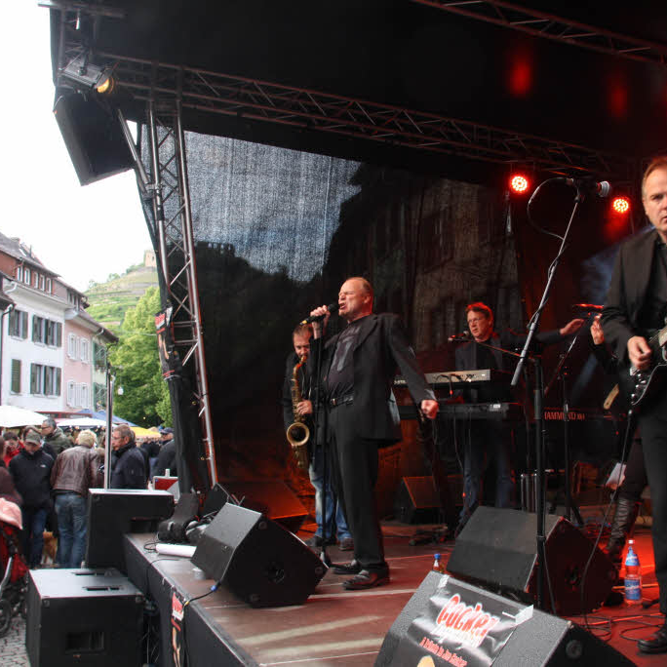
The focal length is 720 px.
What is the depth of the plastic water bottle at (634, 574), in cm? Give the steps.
Endpoints: (630, 539), (634, 603)
Actual span ~ 32.6 cm
Span in pixels = sqrt((634 - 630)**2 + (603 - 539)**2) = 64 px
Distance from the camera = focal length * actual span / span in pixels = 720 * 32.6 / 64 = 366.8 cm
